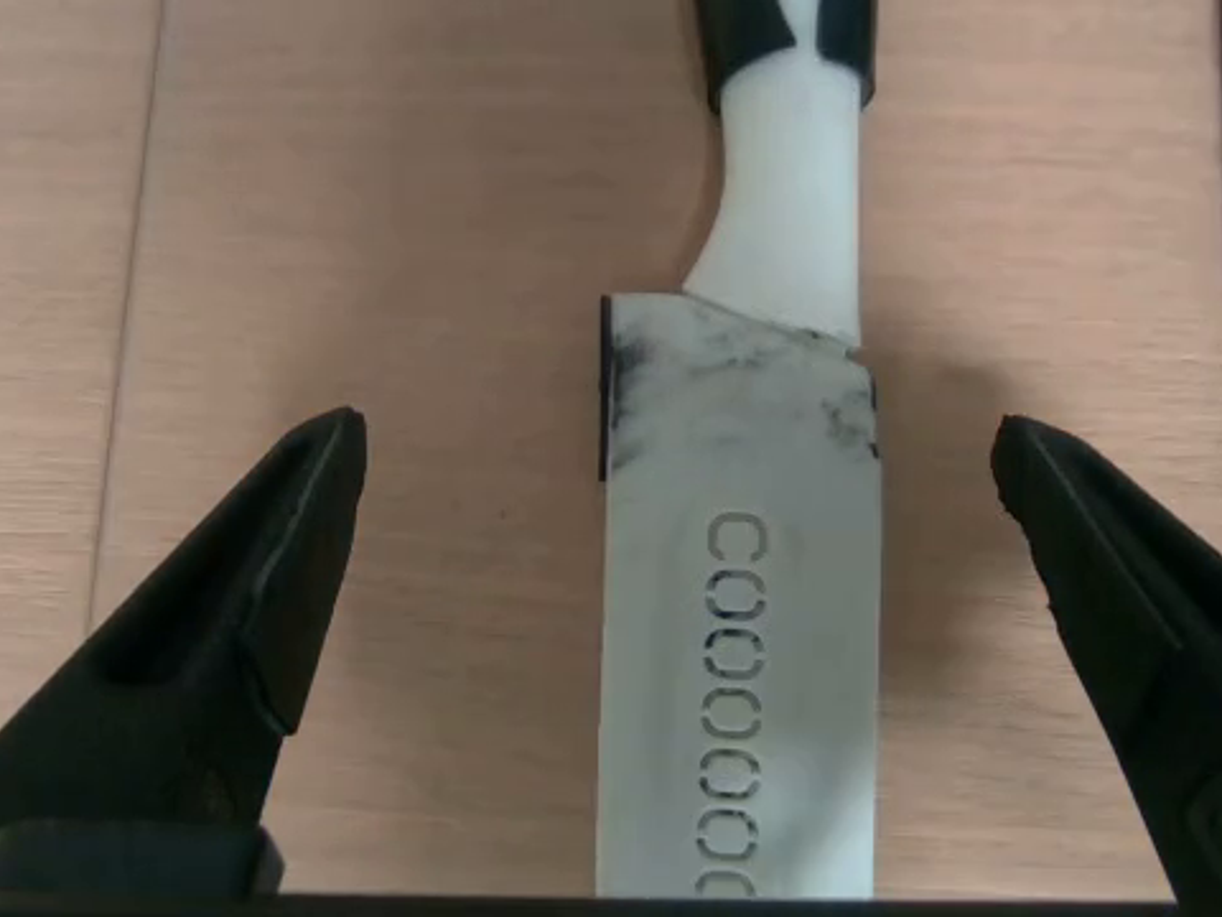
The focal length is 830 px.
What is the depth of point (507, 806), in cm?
14.5
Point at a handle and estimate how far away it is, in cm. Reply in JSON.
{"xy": [785, 47], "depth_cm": 14.8}
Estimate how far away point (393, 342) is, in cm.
16.0
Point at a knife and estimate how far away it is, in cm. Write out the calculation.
Location: (739, 411)
Edges: (603, 446), (876, 449)
Span in pixels = sqrt((876 - 603)^2 + (449 - 446)^2) = 273 px
True span: about 4.4 cm
Depth = focal length * true span / span in pixels = 830 * 4.4 / 273 = 13.4 cm
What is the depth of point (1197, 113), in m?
0.17
